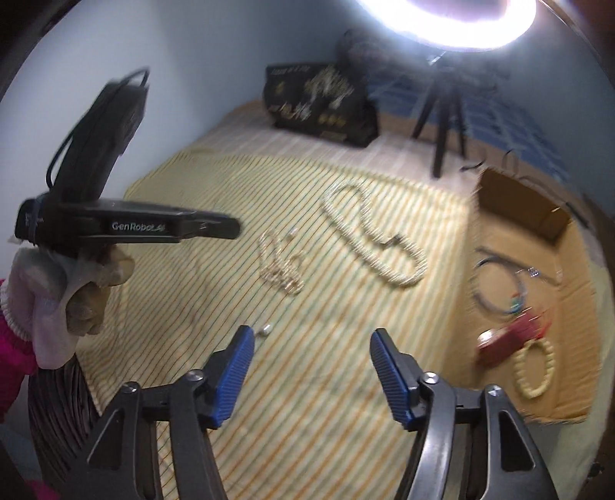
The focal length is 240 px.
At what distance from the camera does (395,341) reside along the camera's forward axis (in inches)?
7.33

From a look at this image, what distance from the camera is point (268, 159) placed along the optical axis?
1.205 ft

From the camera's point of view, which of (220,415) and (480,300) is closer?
(220,415)

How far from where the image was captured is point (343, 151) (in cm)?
35.9

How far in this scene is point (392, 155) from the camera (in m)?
0.342

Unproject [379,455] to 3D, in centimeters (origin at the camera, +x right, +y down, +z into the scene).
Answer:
(5.5, 14.7, 13.6)

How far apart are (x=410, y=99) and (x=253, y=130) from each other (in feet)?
1.648

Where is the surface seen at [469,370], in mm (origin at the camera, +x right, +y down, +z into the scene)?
(137, 88, 154)

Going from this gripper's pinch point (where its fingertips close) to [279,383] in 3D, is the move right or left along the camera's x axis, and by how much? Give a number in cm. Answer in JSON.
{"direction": "left", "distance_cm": 2.6}

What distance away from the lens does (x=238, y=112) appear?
541 millimetres

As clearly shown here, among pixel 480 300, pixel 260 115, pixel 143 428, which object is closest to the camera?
pixel 143 428

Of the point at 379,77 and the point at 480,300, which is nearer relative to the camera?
the point at 480,300

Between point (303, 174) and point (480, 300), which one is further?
point (303, 174)

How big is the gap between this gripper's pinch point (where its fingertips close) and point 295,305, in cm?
9.1

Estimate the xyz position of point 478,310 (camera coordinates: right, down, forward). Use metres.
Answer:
(0.162, 0.041, 0.181)

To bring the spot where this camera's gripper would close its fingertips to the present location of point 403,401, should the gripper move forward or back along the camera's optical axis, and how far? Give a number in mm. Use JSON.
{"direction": "back", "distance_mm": 63}

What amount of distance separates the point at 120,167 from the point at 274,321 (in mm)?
484

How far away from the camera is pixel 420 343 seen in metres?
0.181

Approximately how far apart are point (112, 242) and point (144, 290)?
200 mm

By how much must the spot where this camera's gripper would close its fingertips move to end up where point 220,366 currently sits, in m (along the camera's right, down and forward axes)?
(-0.035, 0.001, -0.050)

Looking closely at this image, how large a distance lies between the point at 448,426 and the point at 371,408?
0.132 meters

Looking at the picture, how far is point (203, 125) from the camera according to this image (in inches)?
19.44

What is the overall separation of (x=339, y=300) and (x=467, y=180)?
0.287 meters

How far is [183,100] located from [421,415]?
0.663 meters

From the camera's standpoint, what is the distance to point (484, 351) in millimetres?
137

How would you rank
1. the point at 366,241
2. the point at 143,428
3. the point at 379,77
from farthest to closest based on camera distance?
the point at 379,77
the point at 366,241
the point at 143,428

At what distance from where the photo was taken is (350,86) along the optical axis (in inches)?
11.43
